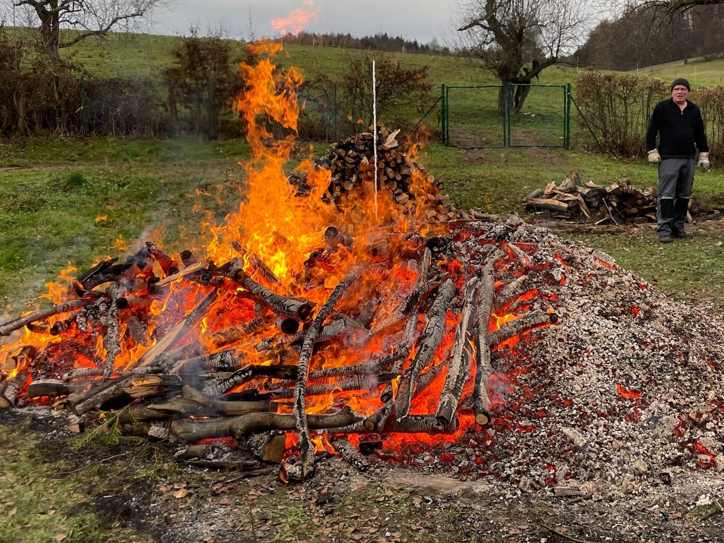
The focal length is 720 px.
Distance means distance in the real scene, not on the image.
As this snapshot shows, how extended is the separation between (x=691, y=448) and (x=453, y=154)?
15020mm

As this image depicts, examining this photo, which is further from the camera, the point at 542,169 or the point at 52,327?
the point at 542,169

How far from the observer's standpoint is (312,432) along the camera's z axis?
4177 mm

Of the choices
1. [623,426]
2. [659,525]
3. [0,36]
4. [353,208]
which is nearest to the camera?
[659,525]

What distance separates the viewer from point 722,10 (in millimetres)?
13033

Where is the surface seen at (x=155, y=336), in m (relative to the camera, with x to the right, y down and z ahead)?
(-1.45, 0.46, 5.34)

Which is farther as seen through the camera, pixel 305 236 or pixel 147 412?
pixel 305 236

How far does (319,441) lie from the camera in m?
4.17

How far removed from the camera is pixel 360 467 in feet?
13.0

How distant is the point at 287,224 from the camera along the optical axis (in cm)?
615

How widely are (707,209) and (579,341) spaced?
8.84 metres

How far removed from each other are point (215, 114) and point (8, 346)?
1339cm

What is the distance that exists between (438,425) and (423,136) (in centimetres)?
1634

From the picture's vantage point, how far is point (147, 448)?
4.30 meters

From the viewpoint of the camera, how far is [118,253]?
9070 millimetres

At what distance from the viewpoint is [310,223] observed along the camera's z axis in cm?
634

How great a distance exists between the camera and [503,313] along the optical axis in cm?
503

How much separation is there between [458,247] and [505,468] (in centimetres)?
235

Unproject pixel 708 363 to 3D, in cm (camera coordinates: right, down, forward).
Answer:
(238, 64, 478)

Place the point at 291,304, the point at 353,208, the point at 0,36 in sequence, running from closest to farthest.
1. the point at 291,304
2. the point at 353,208
3. the point at 0,36

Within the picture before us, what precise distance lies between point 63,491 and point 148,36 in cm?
2417

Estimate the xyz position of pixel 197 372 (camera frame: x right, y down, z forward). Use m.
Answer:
(-1.02, 0.64, 4.70)

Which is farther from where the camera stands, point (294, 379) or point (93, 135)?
point (93, 135)
